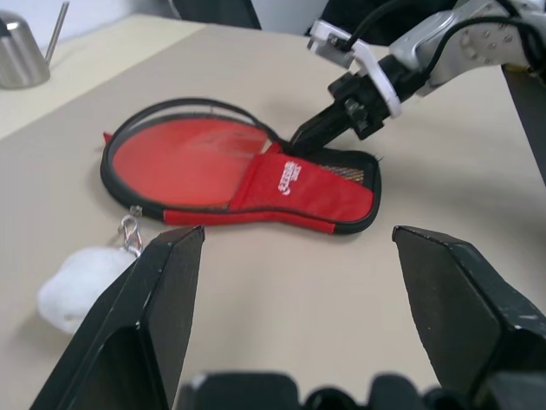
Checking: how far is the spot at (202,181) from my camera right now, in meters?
roughly 0.319 m

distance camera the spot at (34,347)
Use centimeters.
roughly 20.2 cm

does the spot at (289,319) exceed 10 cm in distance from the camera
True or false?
true

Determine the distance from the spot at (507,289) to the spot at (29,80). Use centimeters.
roughly 63.4 cm

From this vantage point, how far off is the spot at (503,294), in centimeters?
roughly 6.3 cm

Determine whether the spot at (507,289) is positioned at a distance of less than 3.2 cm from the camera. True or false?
false

